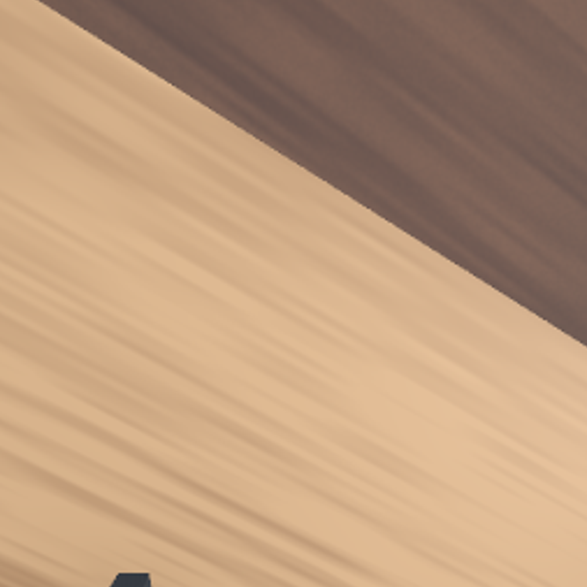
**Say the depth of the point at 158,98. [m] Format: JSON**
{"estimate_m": 0.125}

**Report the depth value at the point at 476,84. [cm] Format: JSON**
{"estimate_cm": 12.1}

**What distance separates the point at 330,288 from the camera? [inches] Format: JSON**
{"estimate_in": 5.1}

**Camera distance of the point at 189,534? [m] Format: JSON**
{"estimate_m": 0.146}

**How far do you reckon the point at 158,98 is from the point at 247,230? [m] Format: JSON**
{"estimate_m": 0.023}

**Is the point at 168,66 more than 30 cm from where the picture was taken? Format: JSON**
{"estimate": false}

